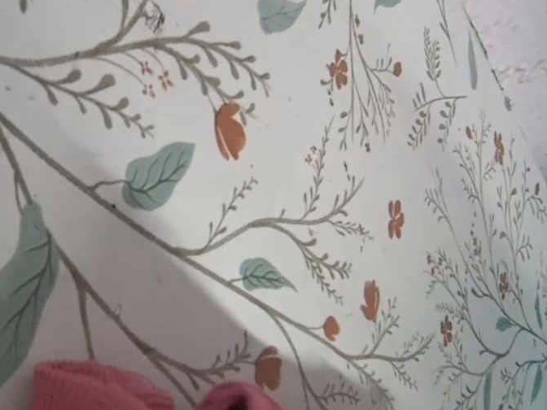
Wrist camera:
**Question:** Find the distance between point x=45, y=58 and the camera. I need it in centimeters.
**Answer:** 12.1 centimeters

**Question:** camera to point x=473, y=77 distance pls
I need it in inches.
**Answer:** 14.3 inches

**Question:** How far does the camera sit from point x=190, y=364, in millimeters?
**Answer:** 157 millimeters

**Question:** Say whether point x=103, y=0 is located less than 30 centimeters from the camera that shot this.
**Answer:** yes

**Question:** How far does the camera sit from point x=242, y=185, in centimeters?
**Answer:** 18.2 centimeters

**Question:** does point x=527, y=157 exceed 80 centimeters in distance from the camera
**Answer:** no

